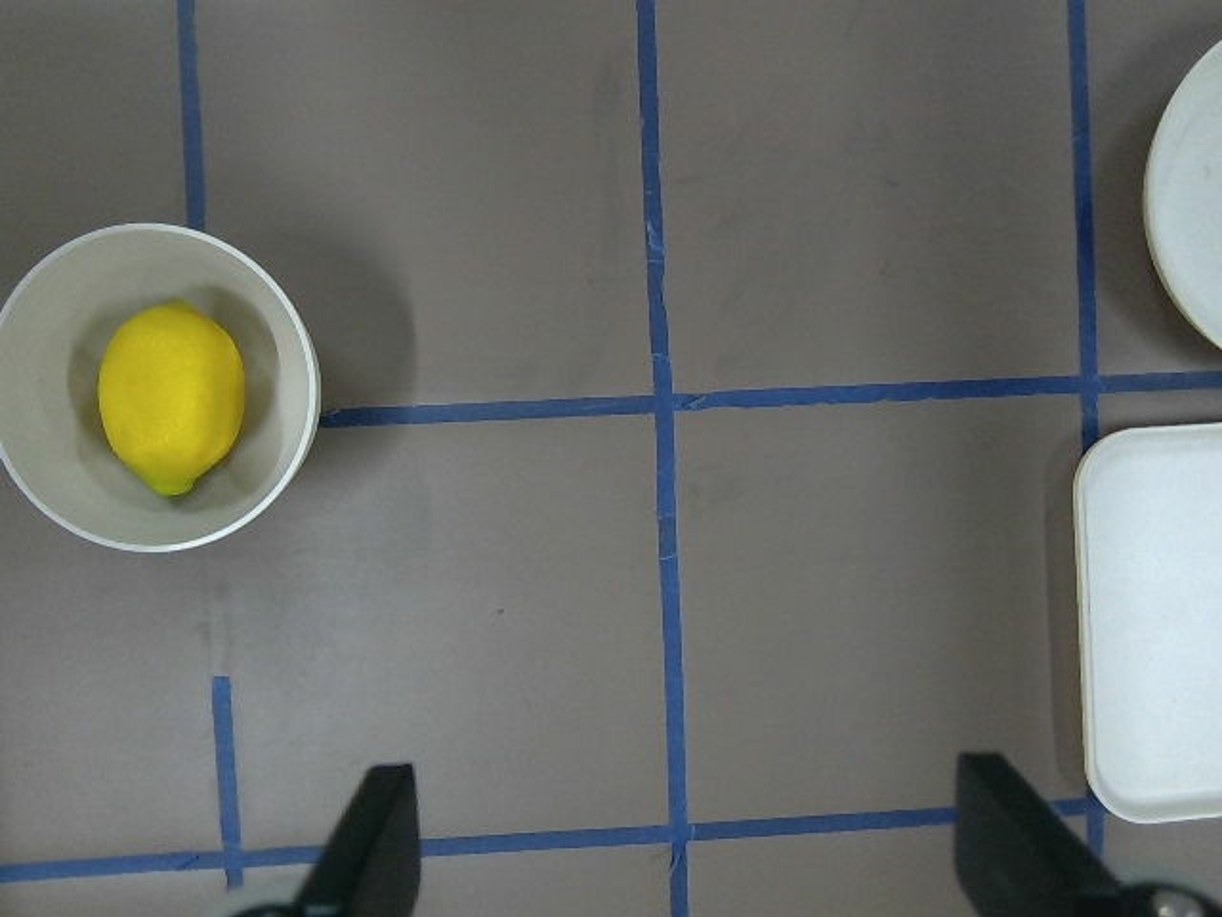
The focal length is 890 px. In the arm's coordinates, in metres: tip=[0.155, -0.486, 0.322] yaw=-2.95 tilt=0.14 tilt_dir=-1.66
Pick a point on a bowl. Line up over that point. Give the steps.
Bowl: at (62, 316)
Where the gripper would land: (617, 578)
Gap right in the image ≈ -0.267 m
Gap up in the image ≈ 0.137 m
Image right, in the arm's axes = (cos(yaw), sin(yaw)) = (cos(-2.95), sin(-2.95)) = (-0.982, -0.190)
Image up, in the arm's axes = (-sin(yaw), cos(yaw)) = (0.190, -0.982)
Move = gap right * image right + gap up * image up = -0.267 * (-0.982, -0.190) + 0.137 * (0.190, -0.982) = (0.288, -0.084) m
Goal = tip + move = (0.155, -0.486) + (0.288, -0.084) = (0.443, -0.570) m
Distance to move = sqrt(0.288^2 + (-0.084)^2) = 0.300 m
Lined up already (within 0.02 m)? 0.300 >= 0.02, so no
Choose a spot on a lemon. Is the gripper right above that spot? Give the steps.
Lemon: at (172, 383)
Where the gripper would land: (617, 578)
Gap right in the image ≈ -0.209 m
Gap up in the image ≈ 0.103 m
Image right, in the arm's axes = (cos(yaw), sin(yaw)) = (cos(-2.95), sin(-2.95)) = (-0.982, -0.190)
Image up, in the arm's axes = (-sin(yaw), cos(yaw)) = (0.190, -0.982)
Move = gap right * image right + gap up * image up = -0.209 * (-0.982, -0.190) + 0.103 * (0.190, -0.982) = (0.225, -0.061) m
Goal = tip + move = (0.155, -0.486) + (0.225, -0.061) = (0.380, -0.547) m
Distance to move = sqrt(0.225^2 + (-0.061)^2) = 0.233 m
Lined up (within 0.02 m)? 0.233 >= 0.02, so no
